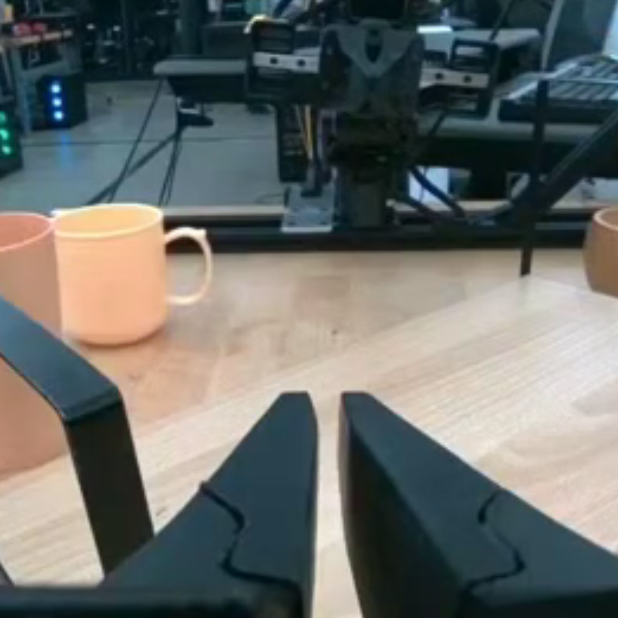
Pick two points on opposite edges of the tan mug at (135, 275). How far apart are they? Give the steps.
True span ≈ 10.5 cm
Opposite edges: (130, 205), (141, 339)
Span in pixels = √((141 − 130)² + (339 − 205)²) = 134 px
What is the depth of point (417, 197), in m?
0.842
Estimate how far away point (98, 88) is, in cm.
463.2
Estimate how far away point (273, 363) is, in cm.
53.3
